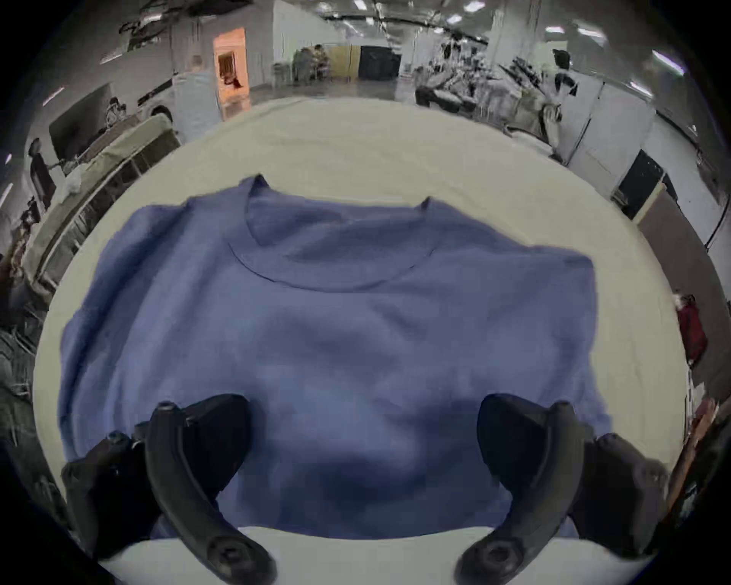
Estimate how far the surface at <458, 121> lies from the surface at <539, 237> in the physical scene.
about 521 millimetres
In this picture, how far from the camera is the surface at <458, 121>?
about 452 millimetres
Find the depth of the surface at <475, 129>.
about 430 millimetres
Between the surface at <395, 125> and the surface at <356, 146>, which is further from where the shot was taken?
the surface at <395, 125>
quick q: the surface at <448, 138> farther from cam than the surface at <395, 161>?
yes
How far is the surface at <539, 237> from me, looking through this camera?
about 173 millimetres
